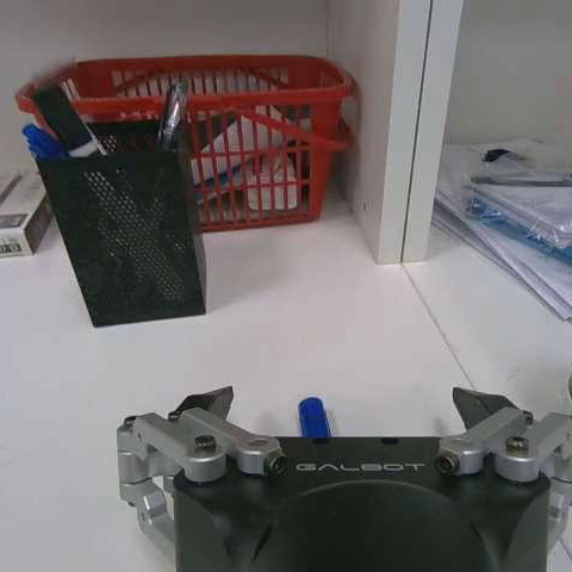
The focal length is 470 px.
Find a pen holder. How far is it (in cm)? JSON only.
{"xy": [124, 234], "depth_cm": 26.6}
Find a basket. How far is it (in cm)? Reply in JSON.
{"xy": [244, 131], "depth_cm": 34.7}
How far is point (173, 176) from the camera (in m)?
0.254
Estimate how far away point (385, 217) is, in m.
0.338
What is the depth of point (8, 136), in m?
0.481
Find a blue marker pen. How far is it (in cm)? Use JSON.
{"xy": [316, 417], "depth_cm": 22.3}
